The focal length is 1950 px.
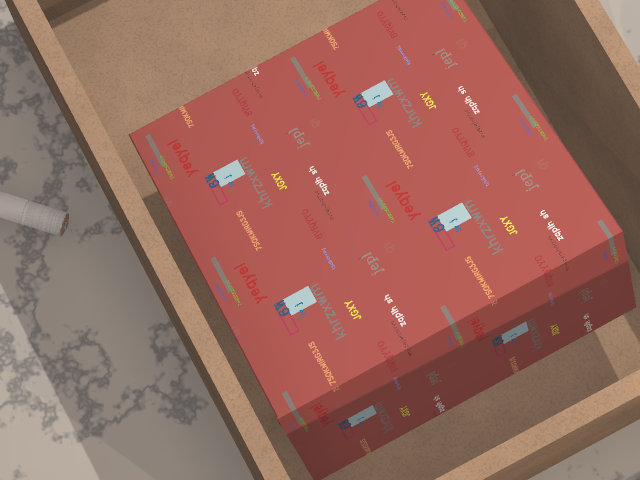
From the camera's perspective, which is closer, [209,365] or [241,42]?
[209,365]

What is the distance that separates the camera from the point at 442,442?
1.094 metres

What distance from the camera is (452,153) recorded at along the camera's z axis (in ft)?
3.290

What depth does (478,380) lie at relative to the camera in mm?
1017

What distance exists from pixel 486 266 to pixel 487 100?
0.320 ft

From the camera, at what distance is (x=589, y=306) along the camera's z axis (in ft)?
3.306

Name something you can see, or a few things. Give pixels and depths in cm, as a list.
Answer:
- battery (33, 214): 111.5 cm

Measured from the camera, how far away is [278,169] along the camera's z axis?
1.021m

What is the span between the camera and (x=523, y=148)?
39.17 inches

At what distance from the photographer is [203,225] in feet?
3.330

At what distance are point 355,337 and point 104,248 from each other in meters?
0.219

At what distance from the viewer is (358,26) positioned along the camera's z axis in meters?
1.054

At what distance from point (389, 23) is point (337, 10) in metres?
0.110

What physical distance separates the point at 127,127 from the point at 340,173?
0.180 meters

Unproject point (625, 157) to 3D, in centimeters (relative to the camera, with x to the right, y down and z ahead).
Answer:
(16.1, -4.4, 103.0)

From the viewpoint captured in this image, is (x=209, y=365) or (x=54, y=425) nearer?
(x=209, y=365)

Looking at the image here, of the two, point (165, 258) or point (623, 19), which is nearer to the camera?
point (165, 258)

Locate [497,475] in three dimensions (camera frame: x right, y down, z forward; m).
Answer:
(0.086, 0.114, 0.946)
